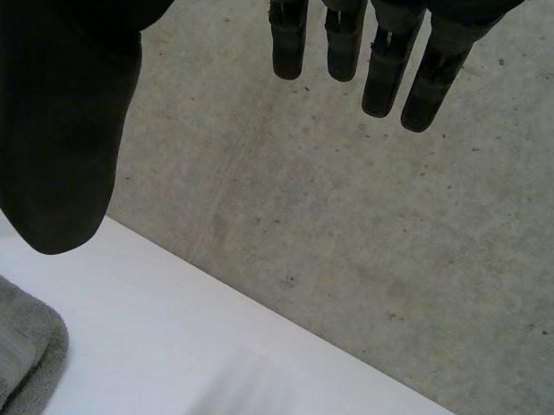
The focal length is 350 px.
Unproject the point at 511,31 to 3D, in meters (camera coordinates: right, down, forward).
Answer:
(0.397, -0.298, 0.590)

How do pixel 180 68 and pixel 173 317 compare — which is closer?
pixel 173 317

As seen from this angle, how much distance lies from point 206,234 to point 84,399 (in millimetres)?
396

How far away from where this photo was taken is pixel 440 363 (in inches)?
25.64

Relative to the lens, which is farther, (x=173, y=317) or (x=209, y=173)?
(x=209, y=173)

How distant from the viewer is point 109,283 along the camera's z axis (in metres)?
0.57

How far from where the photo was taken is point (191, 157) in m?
0.74

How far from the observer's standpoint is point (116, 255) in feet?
2.14

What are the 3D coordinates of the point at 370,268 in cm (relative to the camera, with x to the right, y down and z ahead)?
(17.6, 11.6, 67.0)

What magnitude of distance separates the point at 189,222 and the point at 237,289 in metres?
0.17

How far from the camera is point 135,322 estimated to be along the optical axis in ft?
1.69

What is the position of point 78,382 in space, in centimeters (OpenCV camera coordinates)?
(-22.3, 19.7, 39.3)

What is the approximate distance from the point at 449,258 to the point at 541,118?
279 mm

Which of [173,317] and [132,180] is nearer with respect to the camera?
[173,317]

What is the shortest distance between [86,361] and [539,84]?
793 mm

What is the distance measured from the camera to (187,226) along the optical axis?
74.9cm

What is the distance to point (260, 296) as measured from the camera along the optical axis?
720mm

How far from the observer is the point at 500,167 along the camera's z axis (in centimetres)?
60.7

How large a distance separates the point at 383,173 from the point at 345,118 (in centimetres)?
12.4

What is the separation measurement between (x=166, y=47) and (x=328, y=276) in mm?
579

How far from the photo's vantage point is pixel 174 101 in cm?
73.7
